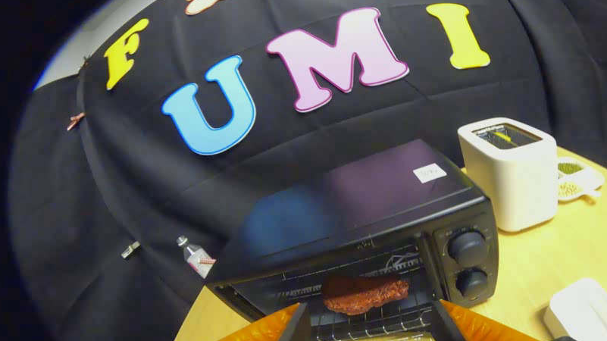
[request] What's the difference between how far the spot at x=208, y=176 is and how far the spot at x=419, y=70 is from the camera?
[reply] 184 mm.
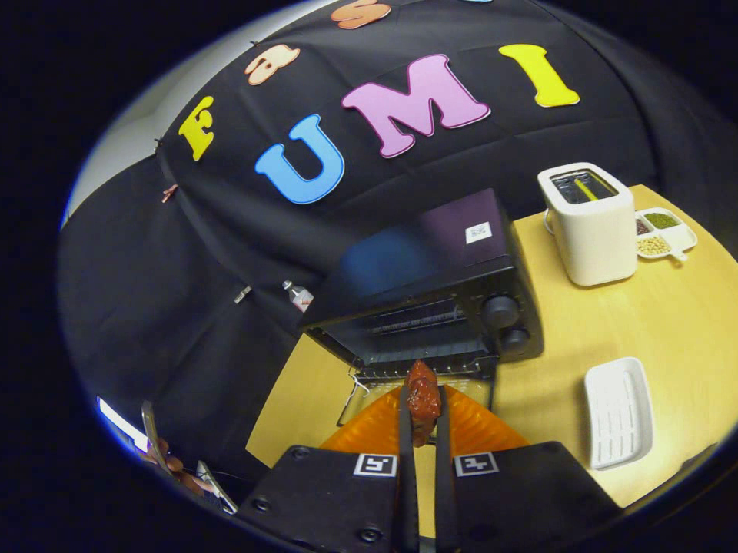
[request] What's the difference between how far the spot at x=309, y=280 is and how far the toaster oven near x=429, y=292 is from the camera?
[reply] 819 mm.
